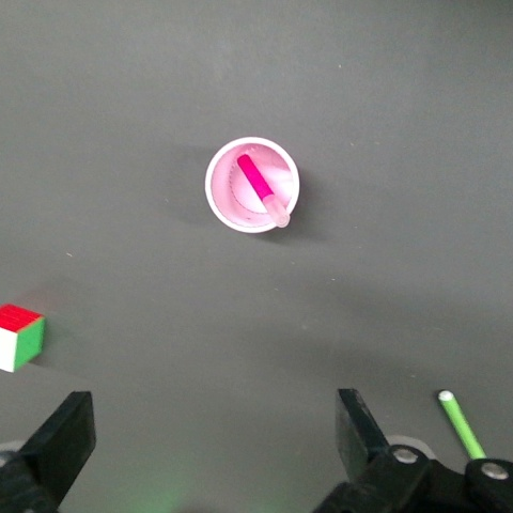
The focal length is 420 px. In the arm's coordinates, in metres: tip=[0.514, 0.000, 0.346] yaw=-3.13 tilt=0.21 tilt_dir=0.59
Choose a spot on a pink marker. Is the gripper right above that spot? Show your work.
Pink marker: at (278, 214)
Spot straight below the gripper: (285, 254)
Error right in the picture: about 0.001 m
Error up in the picture: about 0.057 m
Picture right, in the arm's axes = (cos(yaw), sin(yaw)) = (cos(-3.13), sin(-3.13)) = (-1.000, -0.012)
Picture up, in the arm's axes = (-sin(yaw), cos(yaw)) = (0.012, -1.000)
Move = error right * picture right + error up * picture up = 0.001 * (-1.000, -0.012) + 0.057 * (0.012, -1.000) = (0.000, -0.057) m
Goal = tip + move = (0.514, 0.000) + (0.000, -0.057) = (0.514, -0.057) m
Distance to move = sqrt(0.000^2 + (-0.057)^2) = 0.057 m
Lined up (within 0.02 m)? 0.057 >= 0.02, so no
